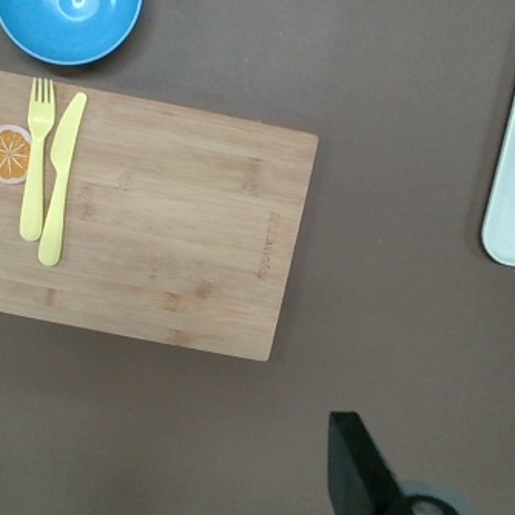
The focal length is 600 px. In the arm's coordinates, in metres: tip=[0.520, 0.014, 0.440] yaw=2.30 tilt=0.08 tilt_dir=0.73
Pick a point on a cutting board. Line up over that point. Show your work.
Cutting board: at (184, 199)
Where the gripper would land: (181, 190)
Gap right in the image ≈ 0.003 m
Gap up in the image ≈ -0.009 m
Image right, in the arm's axes = (cos(yaw), sin(yaw)) = (cos(2.30), sin(2.30)) = (-0.666, 0.746)
Image up, in the arm's axes = (-sin(yaw), cos(yaw)) = (-0.746, -0.666)
Move = gap right × image right + gap up × image up = 0.003 × (-0.666, 0.746) + (-0.009) × (-0.746, -0.666) = (0.005, 0.008) m
Goal = tip + move = (0.520, 0.014) + (0.005, 0.008) = (0.525, 0.022) m
Distance to move = √(0.005² + 0.008²) = 0.009 m
Lined up already (within 0.02 m)? 0.009 < 0.02, so yes
